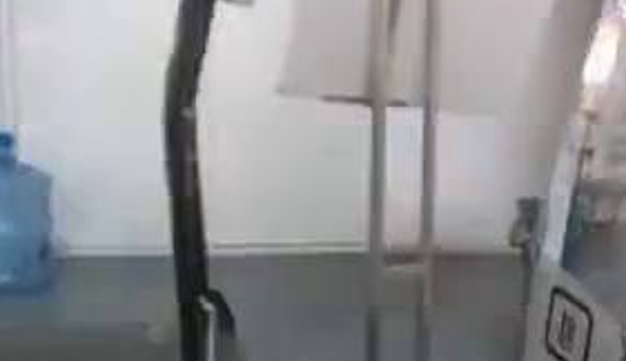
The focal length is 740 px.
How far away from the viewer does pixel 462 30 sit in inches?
59.16

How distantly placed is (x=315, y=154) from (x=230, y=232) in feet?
1.638

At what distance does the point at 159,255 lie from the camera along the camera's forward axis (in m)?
3.238

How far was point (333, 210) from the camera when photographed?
3370 millimetres

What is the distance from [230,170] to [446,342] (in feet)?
4.782

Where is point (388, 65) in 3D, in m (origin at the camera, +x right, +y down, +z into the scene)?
(0.152, -0.224, 1.464)

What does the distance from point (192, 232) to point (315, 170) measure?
2314mm

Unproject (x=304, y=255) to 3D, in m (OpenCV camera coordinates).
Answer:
(-0.028, 0.338, 3.397)

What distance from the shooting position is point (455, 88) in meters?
1.542

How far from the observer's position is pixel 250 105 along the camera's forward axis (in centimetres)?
327.3

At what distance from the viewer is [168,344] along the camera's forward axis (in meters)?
1.467

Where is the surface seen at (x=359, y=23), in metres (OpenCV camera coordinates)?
(0.093, -0.295, 1.425)

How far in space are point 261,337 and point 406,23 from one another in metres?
1.163

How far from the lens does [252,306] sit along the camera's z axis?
2.607 metres

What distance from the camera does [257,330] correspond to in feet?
7.575

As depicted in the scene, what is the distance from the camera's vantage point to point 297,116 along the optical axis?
3.308 m

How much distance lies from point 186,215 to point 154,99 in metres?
2.157
